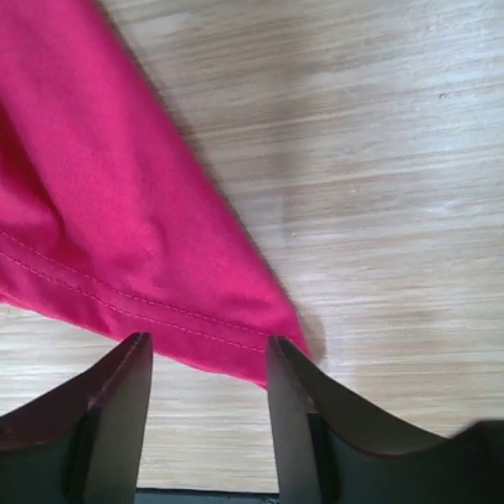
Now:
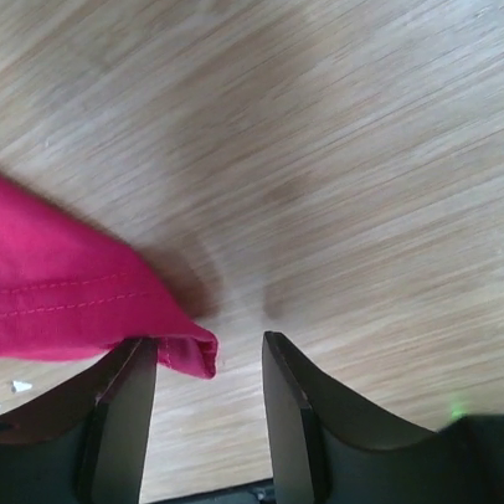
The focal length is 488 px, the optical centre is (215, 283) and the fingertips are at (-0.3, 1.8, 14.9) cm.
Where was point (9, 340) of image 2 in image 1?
[190, 351]
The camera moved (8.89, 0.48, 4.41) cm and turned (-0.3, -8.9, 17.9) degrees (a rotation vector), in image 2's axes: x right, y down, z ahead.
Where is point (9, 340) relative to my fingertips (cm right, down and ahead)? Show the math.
Match in image 1: (190, 351)
Lens distortion: small
Corrected for the turn = (190, 351) rotated by (0.3, 8.9, -17.9) degrees = (287, 342)
Parallax in x = 287 - 9 = 278 px
Pixels from centre = 287 - 215 = 72 px
Depth = (focal length * move right - pixels from centre * move ahead) / parallax = (488 * 8.89 - 72 * 4.41) / 278 = (4338.32 - 317.52) / 278 = 4020.8 / 278 = 14.5 cm
Right of the camera = (x - centre x) * depth / focal length = (9 - 215) * 14.5 / 488 = -6.1 cm
Down from the camera = (y - centre y) * depth / focal length = (340 - 283) * 14.5 / 488 = 1.7 cm
Offset = (right, down, depth) - fingertips = (-6.1, 1.7, 14.5) - (-0.3, 1.8, 14.9) = (-5.8, -0.1, -0.4) cm
If I closed now, would that point be between the fingertips? no
